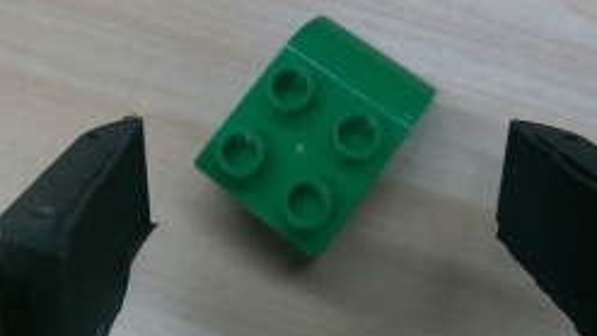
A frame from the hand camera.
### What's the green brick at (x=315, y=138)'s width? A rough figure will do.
~4 centimeters.

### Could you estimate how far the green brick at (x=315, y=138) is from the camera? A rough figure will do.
~11 centimeters.

